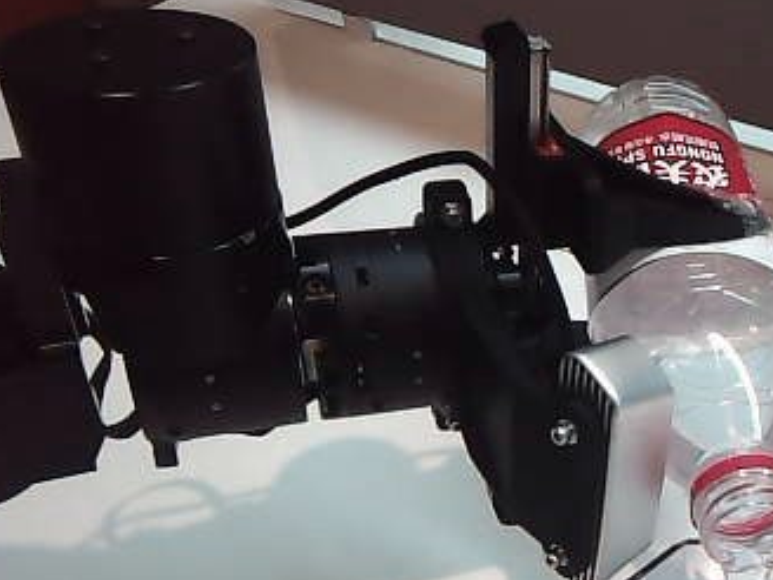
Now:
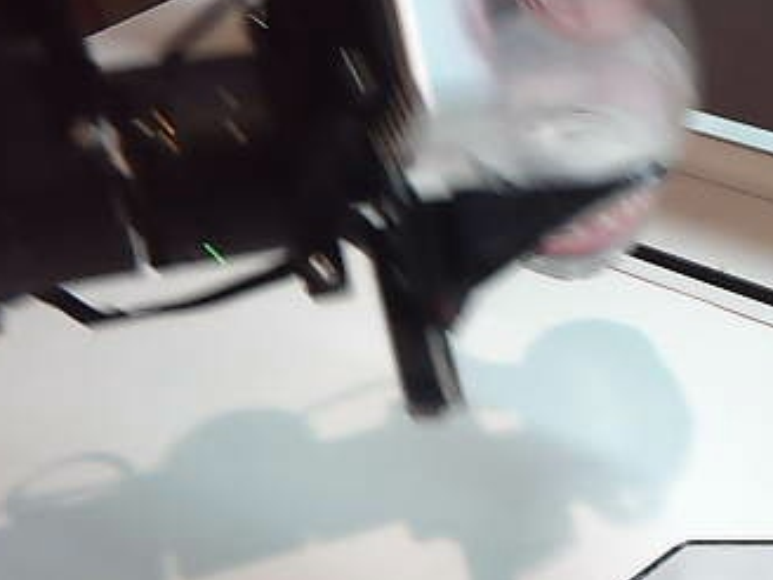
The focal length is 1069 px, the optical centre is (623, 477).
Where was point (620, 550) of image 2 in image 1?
hidden
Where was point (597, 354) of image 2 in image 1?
hidden
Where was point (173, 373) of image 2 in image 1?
hidden
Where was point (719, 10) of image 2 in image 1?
[722, 11]
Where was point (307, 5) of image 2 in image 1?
moved
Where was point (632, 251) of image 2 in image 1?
hidden
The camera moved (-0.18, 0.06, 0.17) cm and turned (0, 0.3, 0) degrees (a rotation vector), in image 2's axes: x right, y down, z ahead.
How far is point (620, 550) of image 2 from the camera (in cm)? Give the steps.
In image 1: hidden, so can't triangulate
Depth by eye ≈ 46.0 cm
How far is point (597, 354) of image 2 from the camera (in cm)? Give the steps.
In image 1: hidden, so can't triangulate
Depth by eye ≈ 55.6 cm
